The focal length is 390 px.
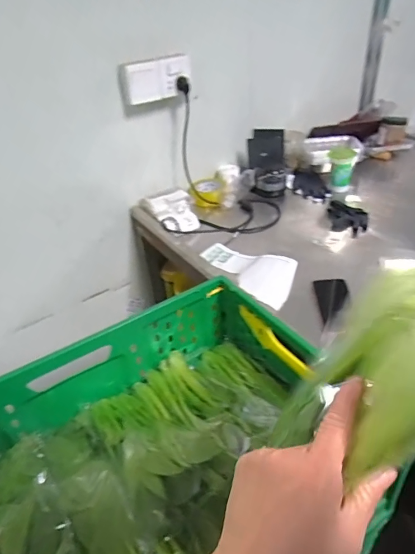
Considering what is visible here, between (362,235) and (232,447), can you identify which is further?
(362,235)

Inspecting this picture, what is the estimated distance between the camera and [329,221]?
3.378 ft

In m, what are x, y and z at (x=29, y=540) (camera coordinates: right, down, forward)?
(-0.204, 0.302, 0.450)

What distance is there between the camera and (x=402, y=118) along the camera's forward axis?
4.418ft

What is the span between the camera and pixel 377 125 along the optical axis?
137.3 centimetres

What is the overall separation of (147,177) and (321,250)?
1.745 feet

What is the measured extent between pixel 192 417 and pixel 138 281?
750mm

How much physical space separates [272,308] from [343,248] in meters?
0.31

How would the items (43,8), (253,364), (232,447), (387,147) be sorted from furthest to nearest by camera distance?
(387,147) > (43,8) > (253,364) > (232,447)

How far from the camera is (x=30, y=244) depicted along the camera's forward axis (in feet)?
3.65

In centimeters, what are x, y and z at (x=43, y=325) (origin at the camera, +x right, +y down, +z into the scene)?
(-48.6, 14.5, 115.8)

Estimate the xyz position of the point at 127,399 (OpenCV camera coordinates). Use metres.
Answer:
(-0.135, 0.209, 0.666)

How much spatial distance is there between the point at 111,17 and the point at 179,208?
0.52m

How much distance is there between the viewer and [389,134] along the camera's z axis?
136.9 cm

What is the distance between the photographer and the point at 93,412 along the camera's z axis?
25.68 inches

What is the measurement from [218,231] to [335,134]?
62.1 cm

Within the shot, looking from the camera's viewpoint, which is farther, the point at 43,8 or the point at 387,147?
the point at 387,147

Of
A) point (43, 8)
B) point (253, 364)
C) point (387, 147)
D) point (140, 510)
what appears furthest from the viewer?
point (387, 147)

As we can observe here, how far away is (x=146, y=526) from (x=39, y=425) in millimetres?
267

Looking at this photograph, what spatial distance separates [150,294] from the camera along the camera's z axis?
132.1 centimetres

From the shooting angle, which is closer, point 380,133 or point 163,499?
point 163,499

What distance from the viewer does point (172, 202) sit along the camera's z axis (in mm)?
1109

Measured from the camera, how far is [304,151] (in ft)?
4.08
